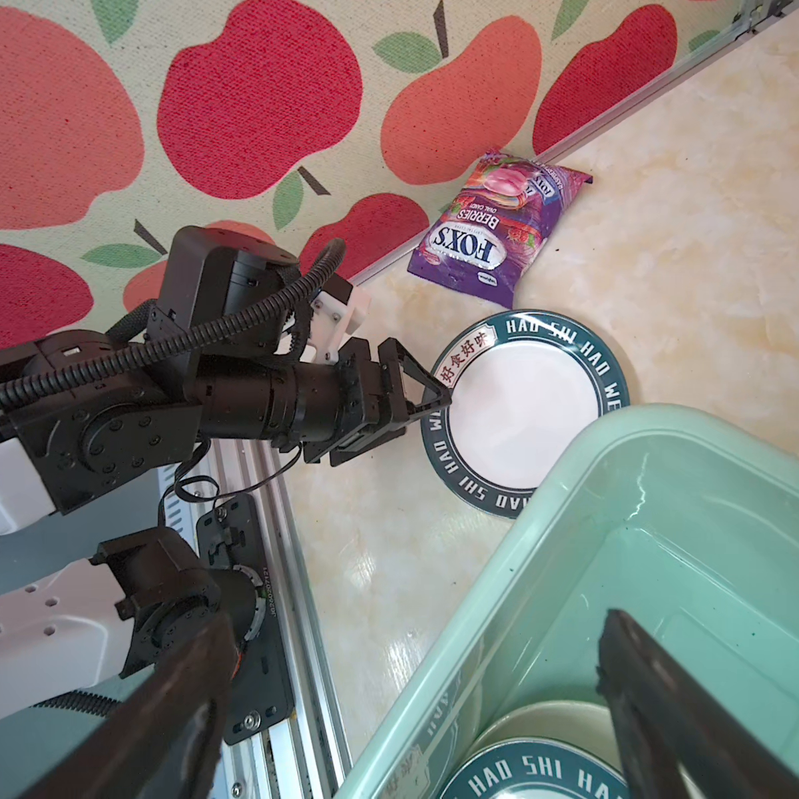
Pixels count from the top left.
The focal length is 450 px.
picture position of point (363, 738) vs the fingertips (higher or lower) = lower
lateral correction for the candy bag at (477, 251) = right
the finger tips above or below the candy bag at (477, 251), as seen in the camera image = below
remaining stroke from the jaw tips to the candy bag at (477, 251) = 405 mm
